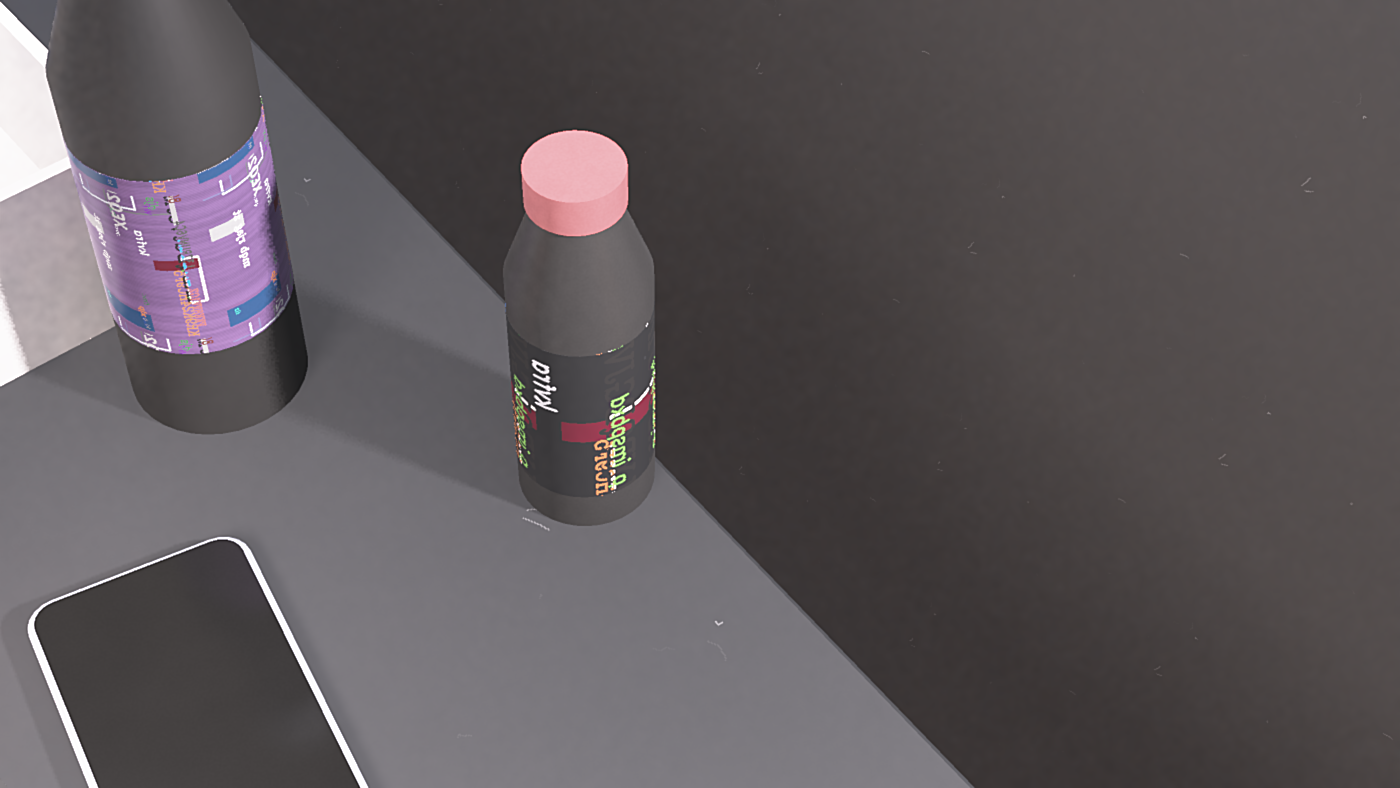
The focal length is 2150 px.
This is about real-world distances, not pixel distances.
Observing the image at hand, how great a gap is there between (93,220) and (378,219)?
147 mm

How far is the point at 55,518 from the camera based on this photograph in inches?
27.40

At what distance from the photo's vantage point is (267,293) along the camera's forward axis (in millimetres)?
690

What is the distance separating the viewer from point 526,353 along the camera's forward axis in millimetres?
644

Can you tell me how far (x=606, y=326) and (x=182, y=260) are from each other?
0.447 feet

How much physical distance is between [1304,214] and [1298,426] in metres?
0.103

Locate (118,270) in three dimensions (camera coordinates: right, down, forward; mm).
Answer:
(-181, -38, 669)

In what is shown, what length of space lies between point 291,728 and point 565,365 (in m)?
0.134

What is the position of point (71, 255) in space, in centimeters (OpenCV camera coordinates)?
(-21.0, -4.6, 71.9)

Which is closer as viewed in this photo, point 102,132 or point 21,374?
point 102,132

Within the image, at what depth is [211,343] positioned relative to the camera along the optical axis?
68.8 cm

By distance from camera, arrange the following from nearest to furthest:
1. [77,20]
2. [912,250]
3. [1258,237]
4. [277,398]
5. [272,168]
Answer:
[77,20]
[272,168]
[277,398]
[1258,237]
[912,250]

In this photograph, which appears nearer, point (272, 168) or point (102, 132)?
point (102, 132)

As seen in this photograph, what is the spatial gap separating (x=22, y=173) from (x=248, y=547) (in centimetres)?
20.1

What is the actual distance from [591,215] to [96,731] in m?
0.212

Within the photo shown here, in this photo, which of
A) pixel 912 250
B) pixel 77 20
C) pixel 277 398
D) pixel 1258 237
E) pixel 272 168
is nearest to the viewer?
pixel 77 20

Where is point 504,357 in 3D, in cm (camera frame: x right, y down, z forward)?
(-6.8, -1.3, 74.5)

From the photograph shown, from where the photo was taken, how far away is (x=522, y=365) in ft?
2.134

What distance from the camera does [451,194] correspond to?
5.004 feet

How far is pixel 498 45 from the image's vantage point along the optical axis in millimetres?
1344

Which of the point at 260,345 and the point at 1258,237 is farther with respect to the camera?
the point at 1258,237

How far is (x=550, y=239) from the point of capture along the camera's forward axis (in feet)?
2.015

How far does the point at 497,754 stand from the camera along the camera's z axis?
25.19 inches
